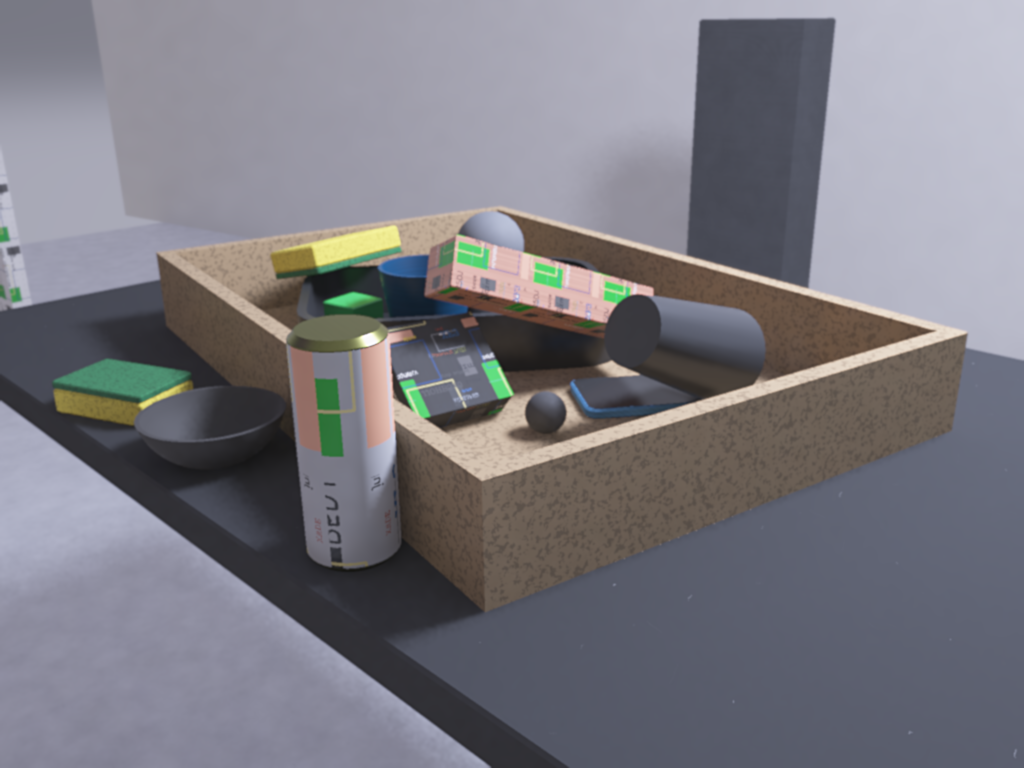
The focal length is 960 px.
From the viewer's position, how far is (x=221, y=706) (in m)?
1.513

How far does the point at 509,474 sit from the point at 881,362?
28.9cm

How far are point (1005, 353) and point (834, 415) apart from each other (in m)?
2.568

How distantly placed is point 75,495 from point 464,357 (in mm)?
1791

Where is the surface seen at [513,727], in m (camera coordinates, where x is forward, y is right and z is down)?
(0.410, 0.001, 0.147)

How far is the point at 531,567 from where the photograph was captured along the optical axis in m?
0.498

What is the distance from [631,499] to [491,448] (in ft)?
0.540

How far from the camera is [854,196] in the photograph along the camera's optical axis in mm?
2968

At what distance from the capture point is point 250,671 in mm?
1594

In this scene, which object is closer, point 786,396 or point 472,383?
point 786,396

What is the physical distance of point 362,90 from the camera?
13.276 ft

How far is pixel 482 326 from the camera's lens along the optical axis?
2.605ft

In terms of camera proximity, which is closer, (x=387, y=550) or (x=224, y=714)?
(x=387, y=550)

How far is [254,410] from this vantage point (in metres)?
0.697

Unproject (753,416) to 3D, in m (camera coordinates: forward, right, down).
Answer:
(0.564, 0.142, 0.019)

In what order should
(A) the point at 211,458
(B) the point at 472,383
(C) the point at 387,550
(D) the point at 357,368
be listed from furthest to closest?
(B) the point at 472,383 → (A) the point at 211,458 → (C) the point at 387,550 → (D) the point at 357,368

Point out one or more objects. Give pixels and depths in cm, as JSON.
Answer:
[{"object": "sponge", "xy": [335, 253], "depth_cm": 90.0}, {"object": "bowl", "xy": [211, 422], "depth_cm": 69.7}]

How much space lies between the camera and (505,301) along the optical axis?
2.344 ft
